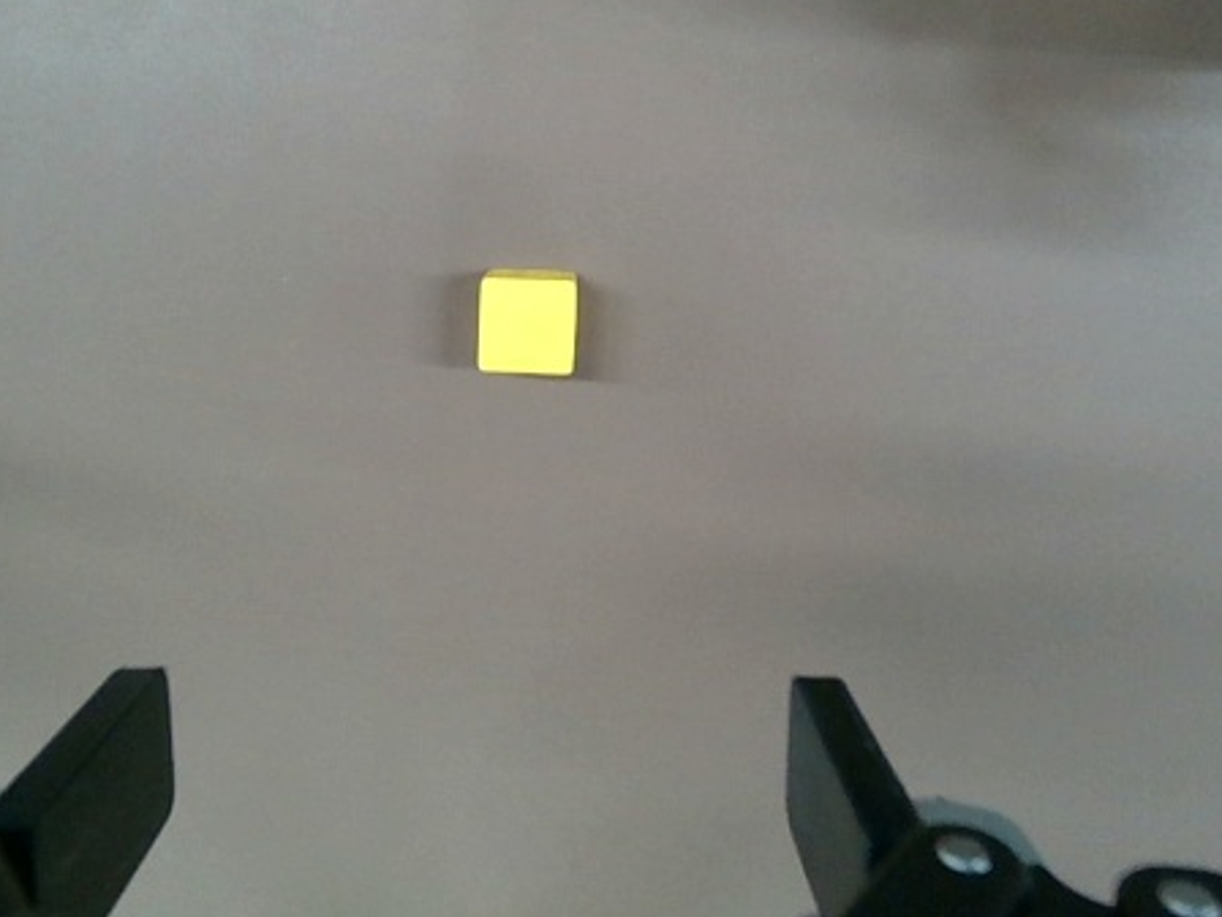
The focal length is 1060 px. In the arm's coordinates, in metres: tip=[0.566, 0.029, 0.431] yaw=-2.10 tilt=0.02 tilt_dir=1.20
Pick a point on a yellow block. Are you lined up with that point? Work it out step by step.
Yellow block: at (526, 303)
Going straight down, the gripper lands at: (548, 346)
Offset right in the image: about -0.012 m
Offset up in the image: about 0.022 m
Image right, in the arm's axes = (cos(yaw), sin(yaw)) = (cos(-2.10), sin(-2.10)) = (-0.505, -0.863)
Image up, in the arm's axes = (-sin(yaw), cos(yaw)) = (0.863, -0.505)
Move = offset right * image right + offset up * image up = -0.012 * (-0.505, -0.863) + 0.022 * (0.863, -0.505) = (0.025, -0.001) m
New position = tip + move = (0.566, 0.029) + (0.025, -0.001) = (0.591, 0.028) m
Length of the move = sqrt(0.025^2 + (-0.001)^2) = 0.025 m
Lined up (within 0.02 m)? 0.025 >= 0.02, so no
